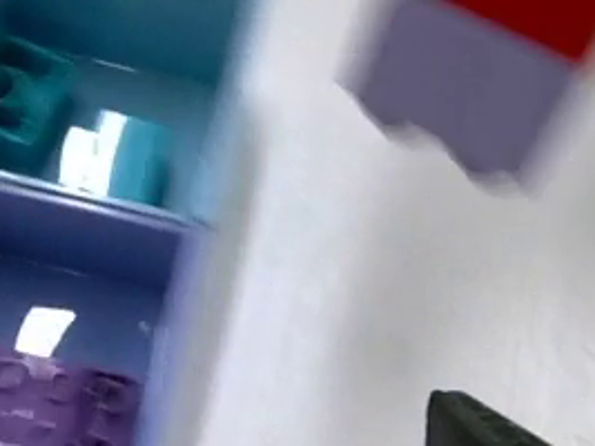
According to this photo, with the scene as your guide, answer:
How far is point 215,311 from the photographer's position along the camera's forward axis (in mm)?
289

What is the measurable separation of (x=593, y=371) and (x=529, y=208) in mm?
61

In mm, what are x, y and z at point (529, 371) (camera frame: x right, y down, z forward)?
(78, 51, 300)

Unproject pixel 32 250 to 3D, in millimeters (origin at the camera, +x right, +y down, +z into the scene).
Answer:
(-83, 9, 269)

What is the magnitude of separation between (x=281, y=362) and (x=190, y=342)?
3.1 cm

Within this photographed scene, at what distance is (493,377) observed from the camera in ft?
0.975

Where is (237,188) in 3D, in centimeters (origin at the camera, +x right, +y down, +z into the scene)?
(-2.1, -1.1, 30.2)

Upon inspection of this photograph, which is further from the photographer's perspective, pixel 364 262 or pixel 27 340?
pixel 364 262

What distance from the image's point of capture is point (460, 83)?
0.424ft

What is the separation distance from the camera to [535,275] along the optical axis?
0.310 metres

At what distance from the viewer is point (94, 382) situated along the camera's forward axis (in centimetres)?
25.6

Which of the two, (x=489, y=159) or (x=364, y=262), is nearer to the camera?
(x=489, y=159)

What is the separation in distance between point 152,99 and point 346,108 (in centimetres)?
6.8

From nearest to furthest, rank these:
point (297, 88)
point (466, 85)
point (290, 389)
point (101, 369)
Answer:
1. point (466, 85)
2. point (101, 369)
3. point (290, 389)
4. point (297, 88)

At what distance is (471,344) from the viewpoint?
29.9cm

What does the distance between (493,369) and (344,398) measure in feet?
0.172

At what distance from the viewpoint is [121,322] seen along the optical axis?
27.9 cm

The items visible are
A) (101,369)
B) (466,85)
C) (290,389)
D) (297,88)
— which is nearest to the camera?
(466,85)

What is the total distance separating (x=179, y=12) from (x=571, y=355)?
0.173 metres

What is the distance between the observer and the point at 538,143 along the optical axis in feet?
0.421

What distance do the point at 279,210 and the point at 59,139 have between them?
0.078 meters

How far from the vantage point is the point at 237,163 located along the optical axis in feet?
0.999

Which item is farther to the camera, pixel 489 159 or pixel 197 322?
pixel 197 322
